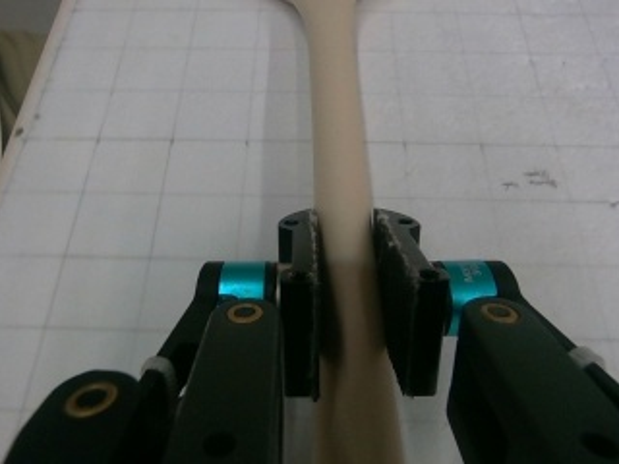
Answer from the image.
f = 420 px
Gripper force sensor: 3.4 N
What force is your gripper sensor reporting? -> 3.4 N
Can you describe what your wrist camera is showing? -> Your two black gripper jaws, with shiny teal parts on either side, are around a long beige handle. It runs up the view and widens at the top edge, where it goes out of frame. Beneath it is a pale surface marked with a grid of lines and a few dark smudges.
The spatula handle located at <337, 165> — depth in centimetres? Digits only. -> 10.0
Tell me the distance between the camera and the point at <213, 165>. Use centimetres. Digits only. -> 12.7
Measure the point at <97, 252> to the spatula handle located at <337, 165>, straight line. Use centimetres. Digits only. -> 7.0
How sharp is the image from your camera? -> Slightly soft and grainy
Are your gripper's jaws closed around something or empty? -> Closed around something
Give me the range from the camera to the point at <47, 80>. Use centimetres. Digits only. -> 14.1
